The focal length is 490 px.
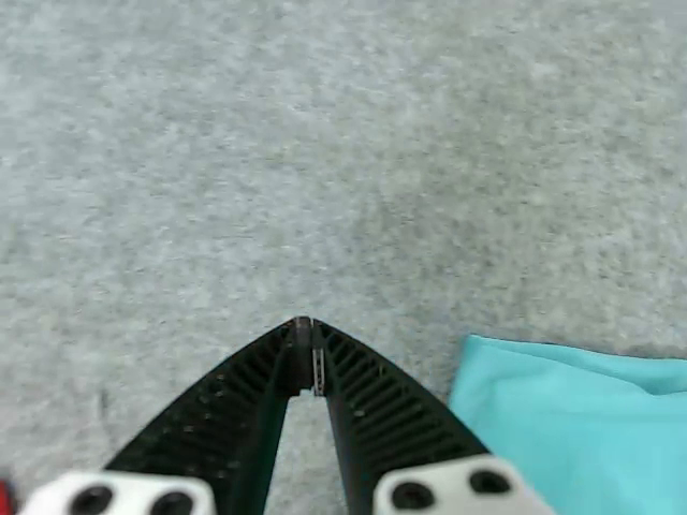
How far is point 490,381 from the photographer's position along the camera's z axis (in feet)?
0.747

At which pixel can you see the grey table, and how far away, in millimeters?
[323,129], 248 millimeters

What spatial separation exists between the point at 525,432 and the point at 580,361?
44mm

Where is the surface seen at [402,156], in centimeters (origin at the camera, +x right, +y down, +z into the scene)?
(3.7, -4.9, 25.1)

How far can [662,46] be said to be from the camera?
270 millimetres

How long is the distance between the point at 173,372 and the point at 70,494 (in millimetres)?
161

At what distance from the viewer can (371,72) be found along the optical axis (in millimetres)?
254

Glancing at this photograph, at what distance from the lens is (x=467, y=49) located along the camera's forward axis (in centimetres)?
26.0

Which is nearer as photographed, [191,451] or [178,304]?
[191,451]

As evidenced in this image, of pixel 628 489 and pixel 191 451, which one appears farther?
pixel 628 489

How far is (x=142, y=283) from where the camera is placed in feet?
0.761

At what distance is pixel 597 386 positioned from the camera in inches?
9.27

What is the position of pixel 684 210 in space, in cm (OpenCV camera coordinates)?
(18.4, -2.1, 25.5)

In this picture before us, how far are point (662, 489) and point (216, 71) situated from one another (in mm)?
301

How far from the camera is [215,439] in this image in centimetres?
8.7

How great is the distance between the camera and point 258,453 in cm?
8.8

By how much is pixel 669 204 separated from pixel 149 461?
27.8 centimetres
